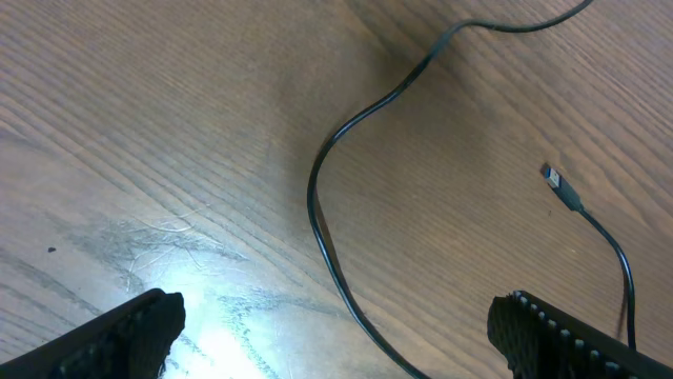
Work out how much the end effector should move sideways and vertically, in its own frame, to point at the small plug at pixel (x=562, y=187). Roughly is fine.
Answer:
You'd move 18 centimetres right and 5 centimetres down.
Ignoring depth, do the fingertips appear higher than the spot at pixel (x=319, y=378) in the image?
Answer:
Yes.
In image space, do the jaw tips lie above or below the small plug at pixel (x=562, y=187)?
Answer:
The jaw tips appear below the small plug at pixel (x=562, y=187) in the image.
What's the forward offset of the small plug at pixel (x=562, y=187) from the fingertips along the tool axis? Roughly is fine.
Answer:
Close to 18 centimetres.
